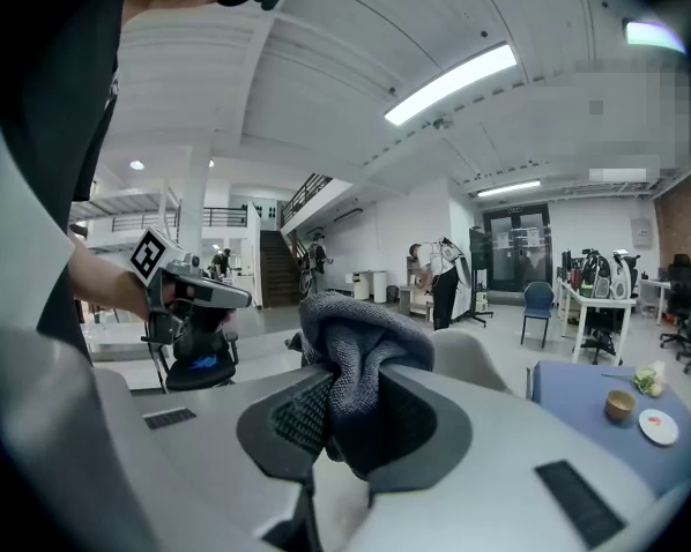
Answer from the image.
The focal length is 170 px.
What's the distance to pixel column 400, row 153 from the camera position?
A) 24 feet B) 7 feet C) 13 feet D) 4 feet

B

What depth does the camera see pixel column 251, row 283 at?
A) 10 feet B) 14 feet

B

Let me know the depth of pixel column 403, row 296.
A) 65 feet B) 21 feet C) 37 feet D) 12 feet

D

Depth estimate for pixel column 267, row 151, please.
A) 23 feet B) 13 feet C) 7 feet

C

